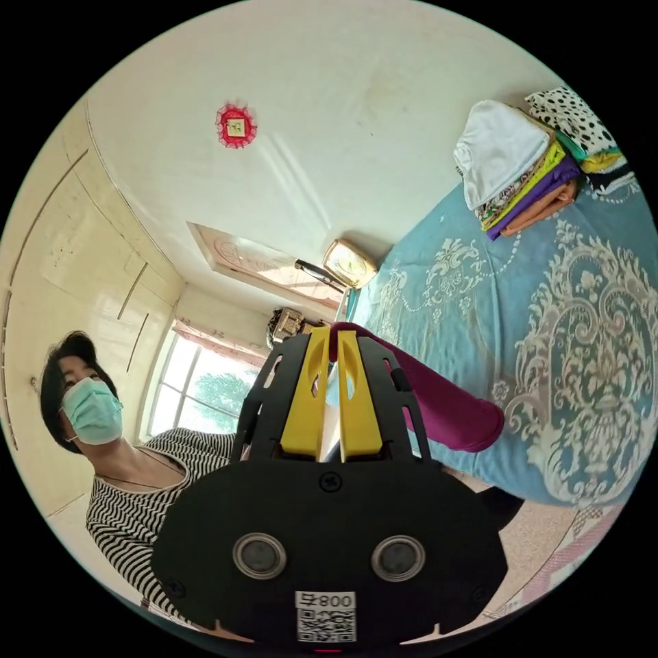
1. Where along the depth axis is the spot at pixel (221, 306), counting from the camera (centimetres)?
349.0 centimetres
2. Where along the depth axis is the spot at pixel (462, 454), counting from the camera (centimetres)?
30.9 centimetres
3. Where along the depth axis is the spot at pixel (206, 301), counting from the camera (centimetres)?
341.7 centimetres
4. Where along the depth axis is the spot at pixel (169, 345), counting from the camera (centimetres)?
324.6 centimetres
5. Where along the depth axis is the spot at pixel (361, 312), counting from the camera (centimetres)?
138.0 centimetres
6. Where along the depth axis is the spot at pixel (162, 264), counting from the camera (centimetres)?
245.4 centimetres
